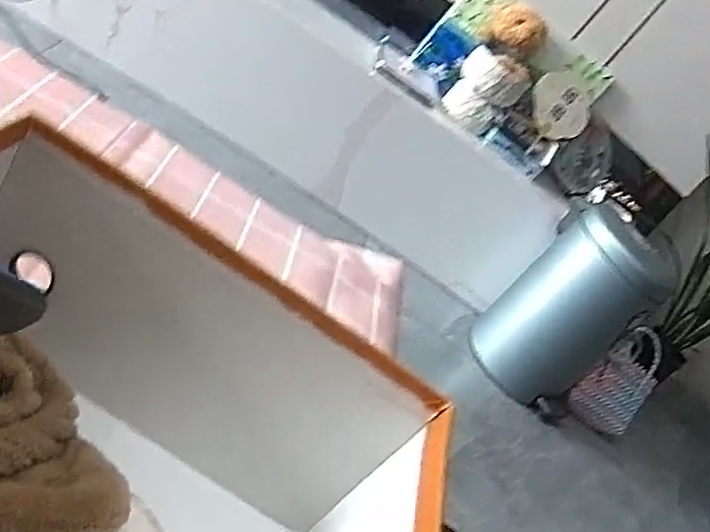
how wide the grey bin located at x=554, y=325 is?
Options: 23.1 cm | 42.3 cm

23.1 cm

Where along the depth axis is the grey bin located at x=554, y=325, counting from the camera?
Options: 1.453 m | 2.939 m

1.453 m

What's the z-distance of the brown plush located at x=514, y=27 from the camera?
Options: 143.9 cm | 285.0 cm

143.9 cm

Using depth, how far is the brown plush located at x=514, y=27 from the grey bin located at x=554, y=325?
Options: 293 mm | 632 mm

632 mm

